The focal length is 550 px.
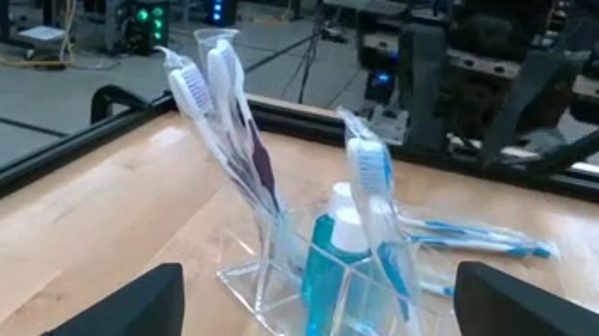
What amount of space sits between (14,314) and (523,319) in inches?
13.49

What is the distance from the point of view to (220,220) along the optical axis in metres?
0.489

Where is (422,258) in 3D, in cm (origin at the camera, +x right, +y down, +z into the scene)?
(10.5, 7.8, 48.3)

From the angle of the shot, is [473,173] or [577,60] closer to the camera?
[577,60]

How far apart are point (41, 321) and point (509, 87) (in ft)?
1.067

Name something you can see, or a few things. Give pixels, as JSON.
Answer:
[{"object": "white cap", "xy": [348, 231]}]

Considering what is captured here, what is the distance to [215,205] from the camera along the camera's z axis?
1.687 ft

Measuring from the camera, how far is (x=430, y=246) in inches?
19.85

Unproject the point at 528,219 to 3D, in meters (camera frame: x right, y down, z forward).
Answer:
(0.238, 0.054, 0.590)

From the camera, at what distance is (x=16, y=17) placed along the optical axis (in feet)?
12.365

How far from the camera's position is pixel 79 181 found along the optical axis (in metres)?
0.518

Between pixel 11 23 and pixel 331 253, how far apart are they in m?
4.039

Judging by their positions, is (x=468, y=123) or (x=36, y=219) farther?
(x=36, y=219)

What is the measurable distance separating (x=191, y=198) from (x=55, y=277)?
16.5 centimetres

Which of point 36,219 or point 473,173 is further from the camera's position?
point 473,173

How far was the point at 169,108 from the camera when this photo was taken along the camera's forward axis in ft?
2.431

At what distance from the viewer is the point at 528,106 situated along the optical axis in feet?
1.104

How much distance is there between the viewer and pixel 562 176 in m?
0.682
